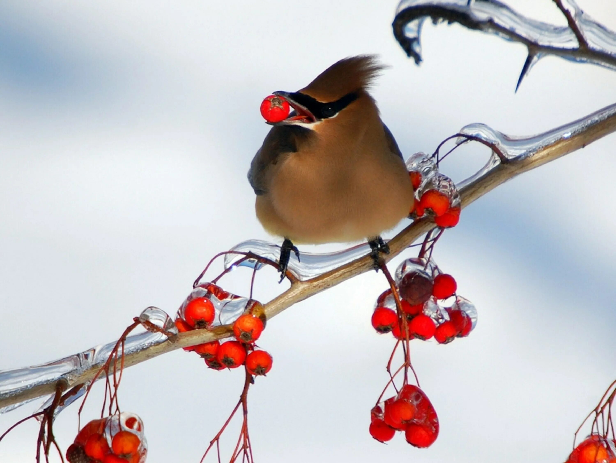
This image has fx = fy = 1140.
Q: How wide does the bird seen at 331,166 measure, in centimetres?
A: About 6.9 centimetres, judging by the image.
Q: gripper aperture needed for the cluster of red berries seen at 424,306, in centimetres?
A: Approximately 3.7 centimetres.
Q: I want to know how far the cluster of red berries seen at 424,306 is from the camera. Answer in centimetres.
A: 43.0 centimetres from the camera.
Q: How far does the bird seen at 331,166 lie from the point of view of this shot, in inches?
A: Roughly 19.3 inches.
